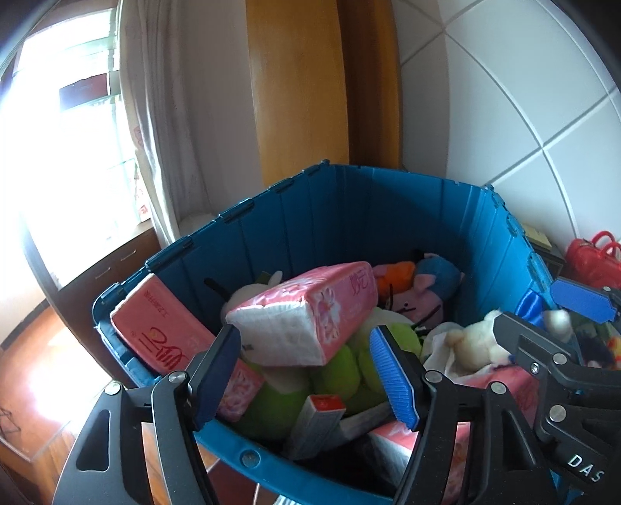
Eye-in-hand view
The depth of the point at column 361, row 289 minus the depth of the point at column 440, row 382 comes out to 13 centimeters.
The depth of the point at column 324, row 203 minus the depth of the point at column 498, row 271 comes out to 27 centimeters.
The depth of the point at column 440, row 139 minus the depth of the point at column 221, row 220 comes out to 23 centimeters.
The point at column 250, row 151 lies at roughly 93 centimeters from the camera.
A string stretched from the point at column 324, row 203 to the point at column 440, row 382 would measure 49 centimeters.
